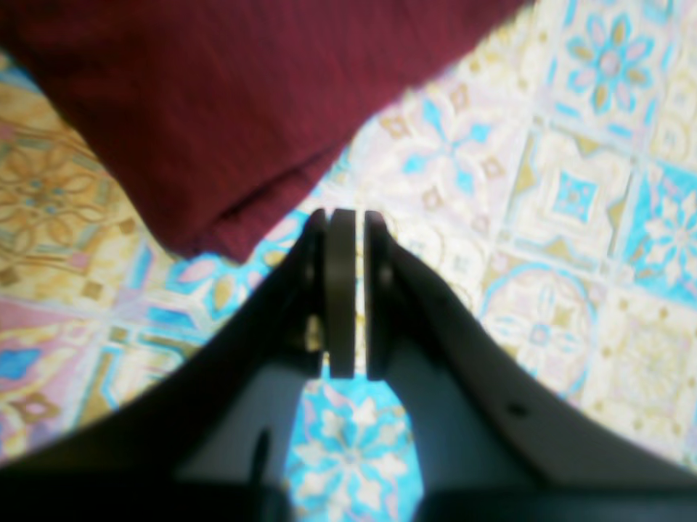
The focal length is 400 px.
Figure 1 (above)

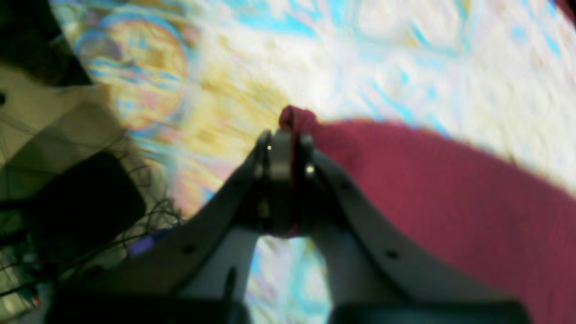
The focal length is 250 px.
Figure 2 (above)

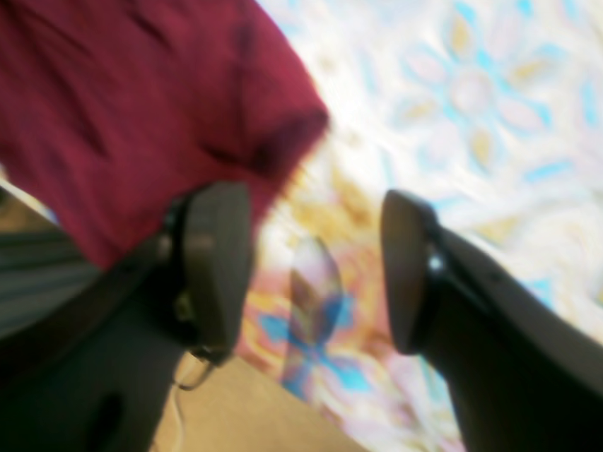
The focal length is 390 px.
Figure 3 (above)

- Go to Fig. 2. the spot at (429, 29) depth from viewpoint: 0.17 m
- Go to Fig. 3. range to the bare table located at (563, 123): 0.15 m
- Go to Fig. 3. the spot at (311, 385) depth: 0.18 m
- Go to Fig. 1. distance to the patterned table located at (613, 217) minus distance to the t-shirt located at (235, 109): 0.05 m
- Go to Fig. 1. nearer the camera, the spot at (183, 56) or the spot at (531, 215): the spot at (183, 56)
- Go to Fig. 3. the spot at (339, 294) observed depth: 0.17 m
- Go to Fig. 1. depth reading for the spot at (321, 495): 0.20 m
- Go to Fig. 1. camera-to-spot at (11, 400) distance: 0.17 m
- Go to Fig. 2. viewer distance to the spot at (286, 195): 0.10 m
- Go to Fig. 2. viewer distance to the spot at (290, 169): 0.10 m
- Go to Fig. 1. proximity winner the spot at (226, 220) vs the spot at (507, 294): the spot at (226, 220)
